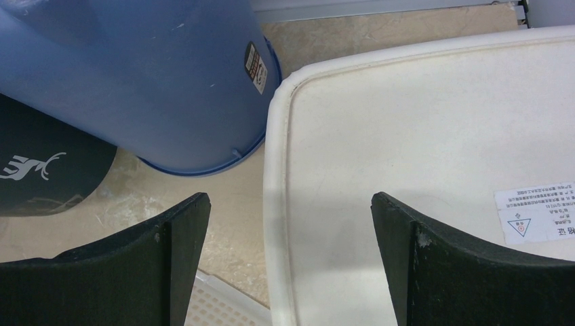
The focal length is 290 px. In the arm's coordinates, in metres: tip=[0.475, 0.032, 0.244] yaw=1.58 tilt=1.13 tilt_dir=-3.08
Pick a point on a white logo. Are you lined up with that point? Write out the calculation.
White logo: at (22, 163)
Spot straight below the gripper: (296, 204)
Offset right in the image ≈ -0.285 m
Offset up in the image ≈ 0.054 m
Image right, in the arm's axes = (cos(yaw), sin(yaw)) = (cos(1.58), sin(1.58)) = (-0.009, 1.000)
Image up, in the arm's axes = (-sin(yaw), cos(yaw)) = (-1.000, -0.009)
Move = offset right × image right + offset up × image up = -0.285 × (-0.009, 1.000) + 0.054 × (-1.000, -0.009) = (-0.051, -0.285) m
Goal = tip + move = (0.475, 0.032) + (-0.051, -0.285) = (0.424, -0.253) m
Distance to move = √((-0.051)² + (-0.285)²) = 0.290 m
Lined up (within 0.02 m)? 0.290 ≥ 0.02, so no
